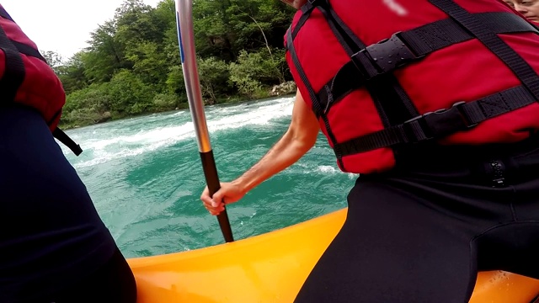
Would the black buckle clip located at [385, 55] make it through a 30 millimeters-wide passage? (Y/N)
N.
What would a ruler say the black buckle clip located at [385, 55] is, lengthwise (mm)? Just the number.
101
How far does the camera sit from the plastic buckle on strap located at [439, 124] (mm)? Just the number.
526
What's the distance to the black buckle clip located at [385, 55] from the camera position (mm)? Just the number.
542
